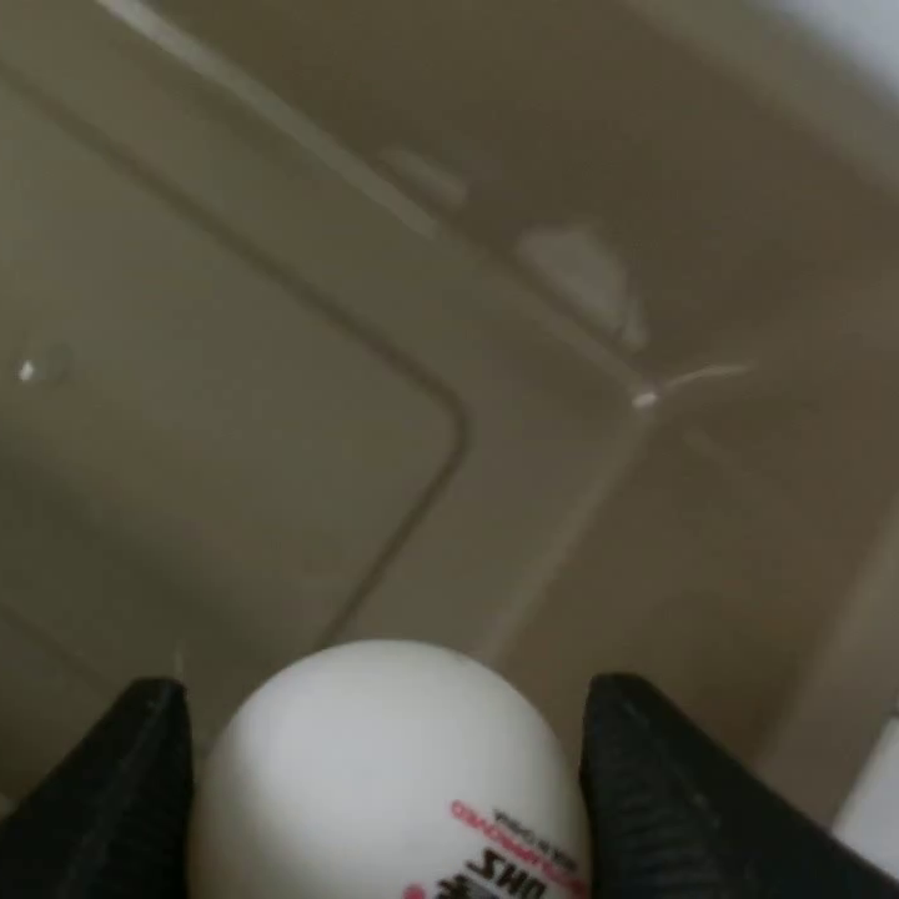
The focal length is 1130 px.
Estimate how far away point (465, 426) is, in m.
0.268
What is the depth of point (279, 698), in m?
0.110
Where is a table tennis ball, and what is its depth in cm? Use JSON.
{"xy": [386, 790], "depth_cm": 9.9}
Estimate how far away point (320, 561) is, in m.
0.257
